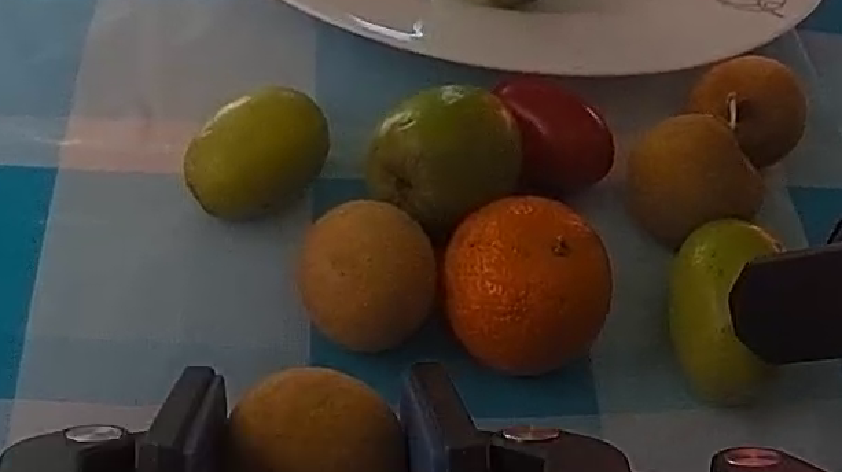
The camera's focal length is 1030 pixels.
Prompt: Is it wrong to say that the brown round fruit at (316, 449) sits right of the orange at (522, 262) from the camera's point of view?
Response: yes

Prompt: Which direction should a lid resting on the orange at (522, 262) be shifted in the image to cover the brown round fruit at (316, 449) instead, left or right?
Response: left

Prompt: If you spun the picture half a turn, which of the brown round fruit at (316, 449) or the orange at (522, 262) would sit higher in the frame?
Response: the brown round fruit

